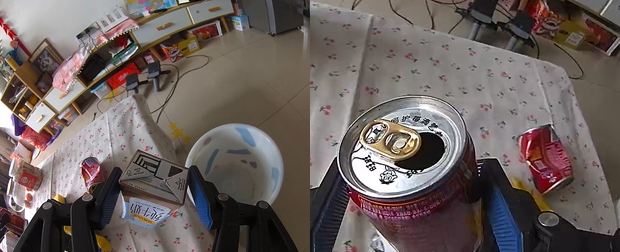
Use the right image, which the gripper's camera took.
Input: Is the opened dark-red aluminium drink can near (416, 182) at a shallower depth than pixel (356, 42)?
A: Yes
B: No
Output: A
Input: How far is pixel (476, 65) from where the picture was taken?
A: 44.1 cm
B: 20.2 cm
C: 4.3 cm
D: 9.3 cm
Output: A
Input: Estimate the distance that separates pixel (371, 3) and the opened dark-red aluminium drink can near (416, 182).
A: 182.2 cm
B: 102.5 cm
Output: B
Input: From where this photo was taken, how far away is pixel (579, 84)?
A: 460.1 cm
B: 236.2 cm
C: 121.2 cm
D: 62.2 cm
Output: C
Input: Looking at this photo, is pixel (371, 3) or pixel (601, 25) farther from where the picture was taken?
A: pixel (371, 3)
B: pixel (601, 25)
Output: B
